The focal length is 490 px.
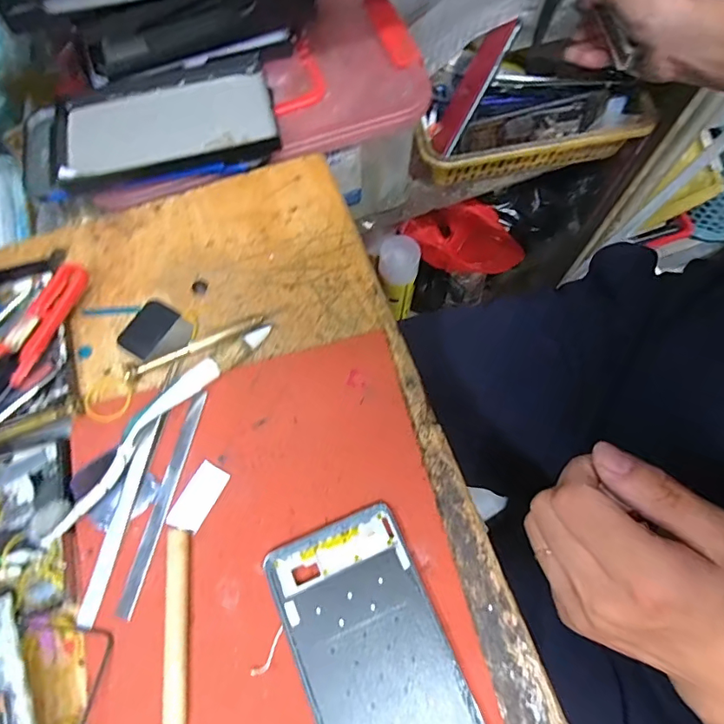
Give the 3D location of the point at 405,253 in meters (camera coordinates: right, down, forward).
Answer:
(0.067, -0.167, 0.750)

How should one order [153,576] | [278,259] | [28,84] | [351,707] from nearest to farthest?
1. [351,707]
2. [153,576]
3. [278,259]
4. [28,84]

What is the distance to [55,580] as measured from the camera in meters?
0.265

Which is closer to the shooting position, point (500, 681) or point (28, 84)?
point (500, 681)

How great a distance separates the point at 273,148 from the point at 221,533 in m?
0.285

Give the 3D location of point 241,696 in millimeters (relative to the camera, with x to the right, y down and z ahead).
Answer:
(-61, 169, 246)

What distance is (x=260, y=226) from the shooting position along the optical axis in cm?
34.8

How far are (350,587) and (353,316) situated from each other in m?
0.164

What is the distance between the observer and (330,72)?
1.456ft

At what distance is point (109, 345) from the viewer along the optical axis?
0.319 m

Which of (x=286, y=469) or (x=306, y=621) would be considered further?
(x=286, y=469)

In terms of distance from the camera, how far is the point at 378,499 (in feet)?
0.917

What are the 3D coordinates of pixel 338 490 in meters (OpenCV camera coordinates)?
(-0.013, 0.075, 0.284)

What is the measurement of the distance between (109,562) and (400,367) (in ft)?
0.659

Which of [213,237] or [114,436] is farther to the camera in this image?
[213,237]

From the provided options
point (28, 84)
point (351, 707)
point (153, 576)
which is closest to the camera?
point (351, 707)

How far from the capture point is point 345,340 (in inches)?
12.36

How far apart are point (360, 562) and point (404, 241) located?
1.859 feet

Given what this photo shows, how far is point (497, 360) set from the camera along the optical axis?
394 millimetres

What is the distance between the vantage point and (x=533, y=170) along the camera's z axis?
1.852 feet

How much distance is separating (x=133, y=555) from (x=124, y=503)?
0.029m

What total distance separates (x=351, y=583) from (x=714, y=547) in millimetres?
171

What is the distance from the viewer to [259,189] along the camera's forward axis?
0.357 meters
